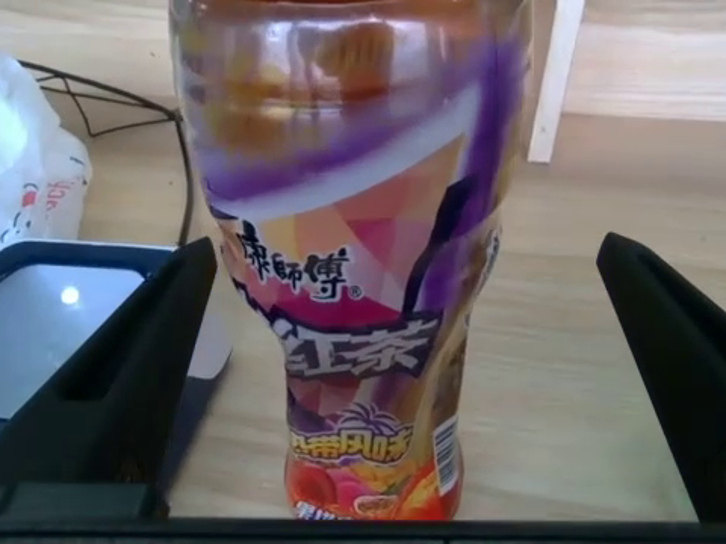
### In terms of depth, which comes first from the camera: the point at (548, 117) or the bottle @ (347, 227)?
bottle @ (347, 227)

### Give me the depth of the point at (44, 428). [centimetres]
6.9

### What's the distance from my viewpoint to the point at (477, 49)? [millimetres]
68

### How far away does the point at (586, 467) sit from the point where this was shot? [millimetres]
204

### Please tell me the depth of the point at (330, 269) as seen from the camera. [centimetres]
8.3

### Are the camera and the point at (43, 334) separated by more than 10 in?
no

